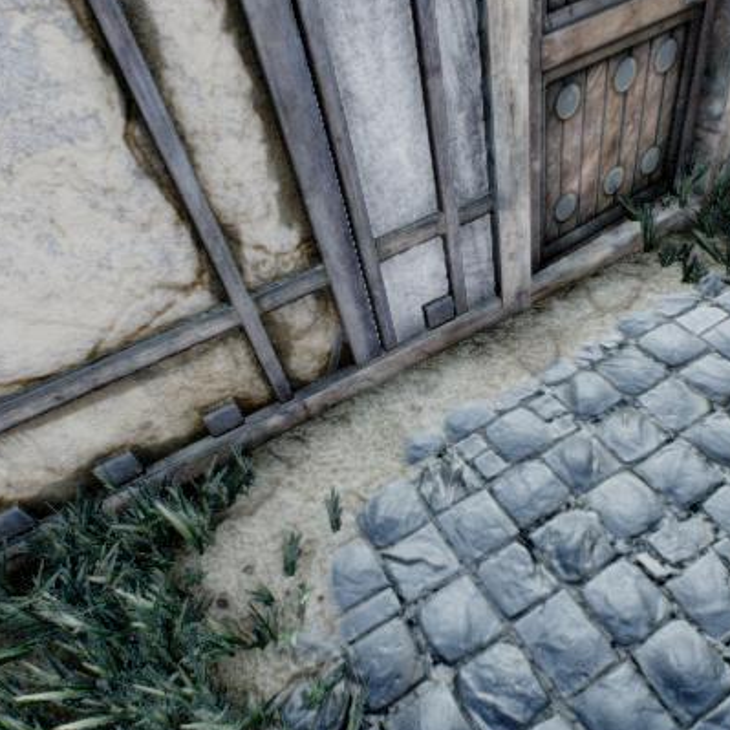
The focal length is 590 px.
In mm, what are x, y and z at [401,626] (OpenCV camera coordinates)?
(134, 883, 1967)

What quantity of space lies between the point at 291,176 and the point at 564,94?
4.09 ft

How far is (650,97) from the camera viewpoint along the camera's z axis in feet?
8.81

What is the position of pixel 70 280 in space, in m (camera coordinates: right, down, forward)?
(-0.91, -0.27, 1.97)

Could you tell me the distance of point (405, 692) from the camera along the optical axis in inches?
71.7

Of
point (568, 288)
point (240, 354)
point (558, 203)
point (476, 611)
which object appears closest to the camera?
point (476, 611)

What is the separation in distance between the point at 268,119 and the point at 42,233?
76 cm

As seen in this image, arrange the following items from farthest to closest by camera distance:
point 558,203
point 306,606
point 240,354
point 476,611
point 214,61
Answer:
1. point 558,203
2. point 240,354
3. point 306,606
4. point 476,611
5. point 214,61

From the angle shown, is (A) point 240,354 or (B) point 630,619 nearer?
(B) point 630,619

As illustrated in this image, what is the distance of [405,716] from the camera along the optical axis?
1775 millimetres

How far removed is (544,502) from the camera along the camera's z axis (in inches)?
85.1

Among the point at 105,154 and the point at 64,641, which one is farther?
the point at 64,641

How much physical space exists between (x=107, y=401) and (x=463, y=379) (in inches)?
57.8

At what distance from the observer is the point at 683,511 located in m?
2.01

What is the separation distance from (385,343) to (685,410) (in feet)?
4.33

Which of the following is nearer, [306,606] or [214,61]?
[214,61]

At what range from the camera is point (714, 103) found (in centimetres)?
276

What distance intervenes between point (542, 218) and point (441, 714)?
209cm

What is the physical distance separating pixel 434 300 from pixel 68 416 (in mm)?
1532

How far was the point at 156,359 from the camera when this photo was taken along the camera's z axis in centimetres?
223

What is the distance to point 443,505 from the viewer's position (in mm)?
2252

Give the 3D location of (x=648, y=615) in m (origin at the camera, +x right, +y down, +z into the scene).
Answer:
(0.92, 0.81, 1.80)

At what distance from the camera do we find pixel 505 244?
2.60m
